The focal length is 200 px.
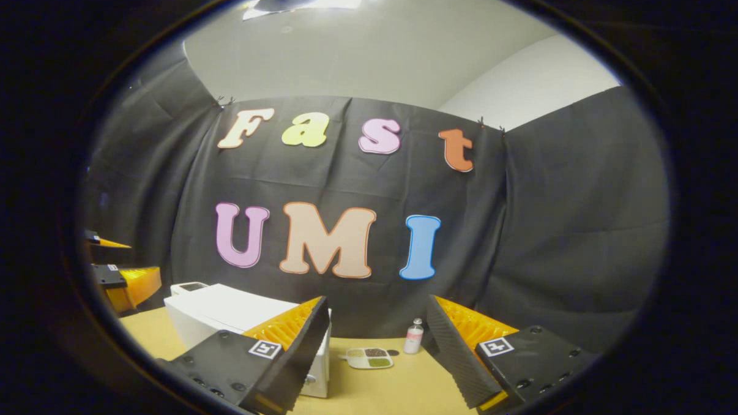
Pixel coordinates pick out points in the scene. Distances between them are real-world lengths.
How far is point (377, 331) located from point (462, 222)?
70.9 centimetres

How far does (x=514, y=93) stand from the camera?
953mm

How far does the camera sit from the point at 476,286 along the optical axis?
0.81 metres

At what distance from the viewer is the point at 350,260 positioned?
77.7 cm

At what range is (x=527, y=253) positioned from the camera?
654 millimetres

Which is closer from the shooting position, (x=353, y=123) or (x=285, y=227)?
(x=285, y=227)

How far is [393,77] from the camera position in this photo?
5.685 feet

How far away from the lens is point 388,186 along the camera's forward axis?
2.803 feet

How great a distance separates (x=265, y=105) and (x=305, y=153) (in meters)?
0.52

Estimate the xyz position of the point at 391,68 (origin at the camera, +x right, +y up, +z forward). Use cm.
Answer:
(21.1, 169.7, 158.0)

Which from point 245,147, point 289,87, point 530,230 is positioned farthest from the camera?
point 289,87

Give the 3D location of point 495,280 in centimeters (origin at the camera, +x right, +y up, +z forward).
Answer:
(63.9, -41.4, 77.4)

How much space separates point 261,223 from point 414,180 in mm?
717

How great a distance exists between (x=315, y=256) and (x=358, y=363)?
0.52 m

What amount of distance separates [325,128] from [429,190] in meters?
0.61

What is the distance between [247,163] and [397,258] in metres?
0.87

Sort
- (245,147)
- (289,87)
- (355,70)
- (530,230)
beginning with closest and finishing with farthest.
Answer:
(530,230) < (245,147) < (355,70) < (289,87)

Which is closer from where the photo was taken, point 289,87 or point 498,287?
point 498,287

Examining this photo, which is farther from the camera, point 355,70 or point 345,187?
point 355,70

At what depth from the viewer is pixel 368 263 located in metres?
0.78

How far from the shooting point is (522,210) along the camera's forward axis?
75.4cm

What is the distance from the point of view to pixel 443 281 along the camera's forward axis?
2.622ft

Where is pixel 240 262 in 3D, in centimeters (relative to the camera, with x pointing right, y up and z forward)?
(-58.5, -27.1, 71.8)
